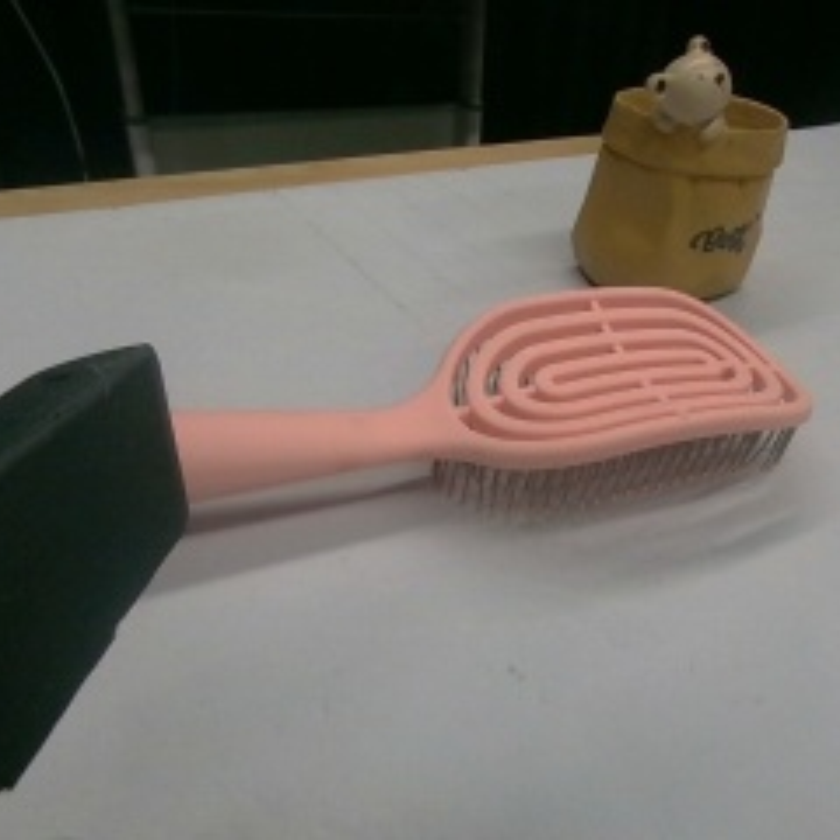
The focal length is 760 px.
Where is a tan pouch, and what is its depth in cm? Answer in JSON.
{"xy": [670, 218], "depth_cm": 31.2}
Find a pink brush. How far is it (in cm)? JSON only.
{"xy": [603, 393], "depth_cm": 22.1}
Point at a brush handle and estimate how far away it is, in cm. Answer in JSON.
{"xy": [246, 449], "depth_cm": 19.4}
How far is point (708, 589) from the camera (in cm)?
20.2
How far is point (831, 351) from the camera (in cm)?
32.2
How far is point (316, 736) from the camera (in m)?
0.16
